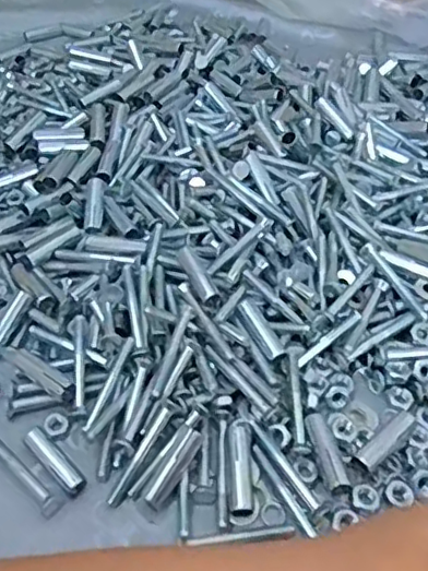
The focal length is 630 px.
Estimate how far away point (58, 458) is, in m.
0.313
